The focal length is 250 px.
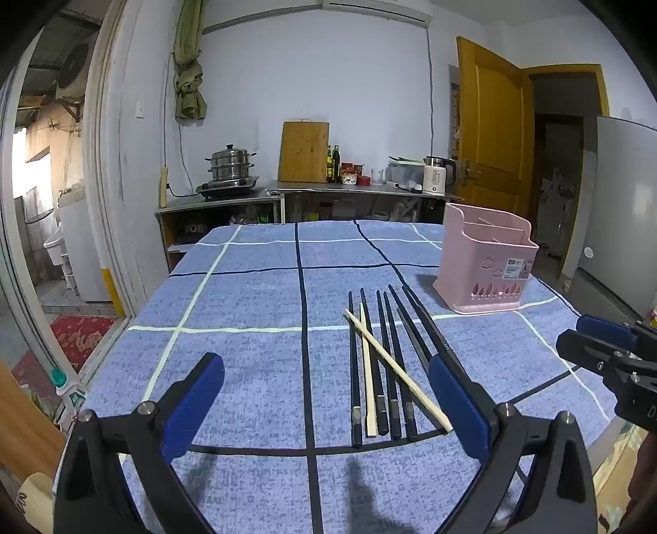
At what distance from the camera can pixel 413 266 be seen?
0.453 metres

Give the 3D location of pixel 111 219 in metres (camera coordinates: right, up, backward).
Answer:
(-1.029, 0.305, -0.866)

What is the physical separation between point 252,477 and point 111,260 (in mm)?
1342

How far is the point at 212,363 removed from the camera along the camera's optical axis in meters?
0.092

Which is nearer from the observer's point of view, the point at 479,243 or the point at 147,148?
the point at 479,243

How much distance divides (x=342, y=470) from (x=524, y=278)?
0.372 meters

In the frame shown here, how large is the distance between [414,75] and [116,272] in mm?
2348

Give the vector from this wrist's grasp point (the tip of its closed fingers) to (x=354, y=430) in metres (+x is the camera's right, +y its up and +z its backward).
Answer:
(0.025, -0.086, -0.049)

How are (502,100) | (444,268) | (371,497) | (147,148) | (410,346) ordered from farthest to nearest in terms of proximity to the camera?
(502,100) → (147,148) → (444,268) → (410,346) → (371,497)

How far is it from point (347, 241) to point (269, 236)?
0.187 meters

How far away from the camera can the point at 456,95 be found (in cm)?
139.1

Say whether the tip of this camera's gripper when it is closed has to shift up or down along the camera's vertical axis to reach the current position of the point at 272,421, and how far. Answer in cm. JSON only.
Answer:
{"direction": "down", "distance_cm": 8.2}

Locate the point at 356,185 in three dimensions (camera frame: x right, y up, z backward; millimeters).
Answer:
(201, 613, -1521)

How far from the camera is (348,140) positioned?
5.165 ft

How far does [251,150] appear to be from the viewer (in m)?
1.537

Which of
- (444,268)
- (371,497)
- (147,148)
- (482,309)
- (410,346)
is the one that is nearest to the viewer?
(371,497)

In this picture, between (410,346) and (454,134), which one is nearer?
(410,346)

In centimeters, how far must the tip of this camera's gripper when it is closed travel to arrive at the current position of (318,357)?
13.4

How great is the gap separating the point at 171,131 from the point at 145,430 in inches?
69.65

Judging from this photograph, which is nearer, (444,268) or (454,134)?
(444,268)

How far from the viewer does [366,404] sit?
0.668 feet

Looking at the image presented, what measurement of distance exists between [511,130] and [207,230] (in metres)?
2.272

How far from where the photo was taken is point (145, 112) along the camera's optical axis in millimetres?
863

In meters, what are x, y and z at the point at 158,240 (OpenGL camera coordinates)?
(-0.967, 0.243, -1.225)

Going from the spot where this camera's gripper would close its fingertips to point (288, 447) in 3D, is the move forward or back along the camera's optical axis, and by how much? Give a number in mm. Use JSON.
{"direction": "forward", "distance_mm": 34}

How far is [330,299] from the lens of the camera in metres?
0.356

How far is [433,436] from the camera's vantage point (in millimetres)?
169
